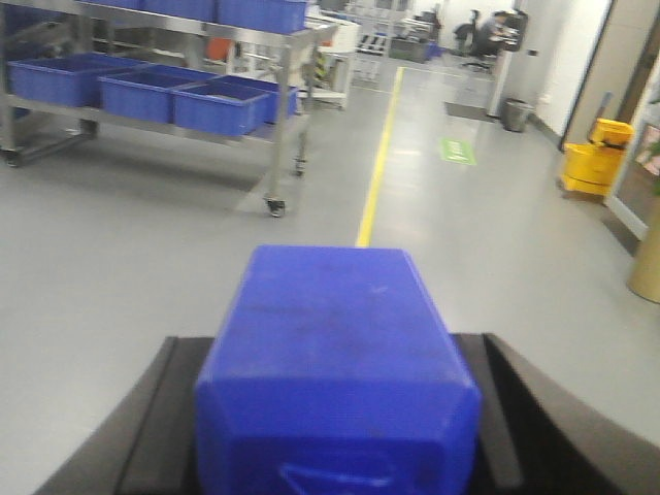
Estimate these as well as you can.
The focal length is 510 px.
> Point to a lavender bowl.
I don't see any lavender bowl in this image.
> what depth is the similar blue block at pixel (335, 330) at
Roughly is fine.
The distance from the camera to the similar blue block at pixel (335, 330) is 0.1 m.
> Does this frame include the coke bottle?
No.
